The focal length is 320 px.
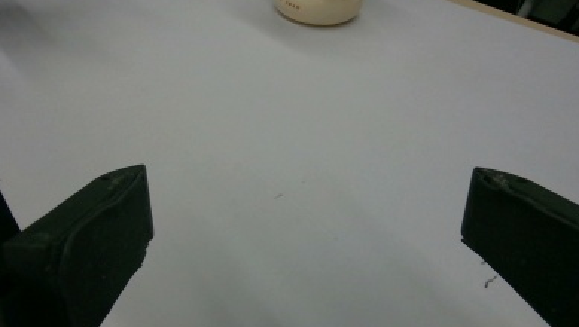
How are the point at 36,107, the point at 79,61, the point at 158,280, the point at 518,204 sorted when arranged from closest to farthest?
the point at 518,204 → the point at 158,280 → the point at 36,107 → the point at 79,61

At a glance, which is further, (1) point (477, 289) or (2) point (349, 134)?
(2) point (349, 134)

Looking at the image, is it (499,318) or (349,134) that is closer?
(499,318)

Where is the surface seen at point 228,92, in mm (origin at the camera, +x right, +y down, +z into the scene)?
(-50, -58, 261)

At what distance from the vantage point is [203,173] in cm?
20.5

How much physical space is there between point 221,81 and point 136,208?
0.697 feet

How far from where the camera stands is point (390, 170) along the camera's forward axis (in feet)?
0.72

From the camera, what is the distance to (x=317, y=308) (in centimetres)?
15.7

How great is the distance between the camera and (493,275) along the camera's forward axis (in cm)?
17.6

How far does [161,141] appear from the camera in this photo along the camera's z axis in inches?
8.66

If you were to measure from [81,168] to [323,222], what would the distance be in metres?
0.15

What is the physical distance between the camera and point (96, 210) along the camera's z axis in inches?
2.50

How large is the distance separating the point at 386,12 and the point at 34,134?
37.1 cm

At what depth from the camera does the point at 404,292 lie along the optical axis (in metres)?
0.17

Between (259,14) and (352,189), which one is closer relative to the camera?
(352,189)

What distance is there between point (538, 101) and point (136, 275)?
335 millimetres

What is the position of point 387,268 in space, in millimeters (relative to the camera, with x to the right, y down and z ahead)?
(52, 55, 173)

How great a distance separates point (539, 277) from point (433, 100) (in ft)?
0.74

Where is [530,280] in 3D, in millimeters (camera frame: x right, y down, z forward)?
(54, 26, 75)

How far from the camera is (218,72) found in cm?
28.0

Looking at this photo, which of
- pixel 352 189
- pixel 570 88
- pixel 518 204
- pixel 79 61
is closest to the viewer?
pixel 518 204

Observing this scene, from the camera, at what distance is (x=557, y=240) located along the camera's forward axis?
0.07 meters

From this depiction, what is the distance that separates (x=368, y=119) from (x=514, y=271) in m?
0.18
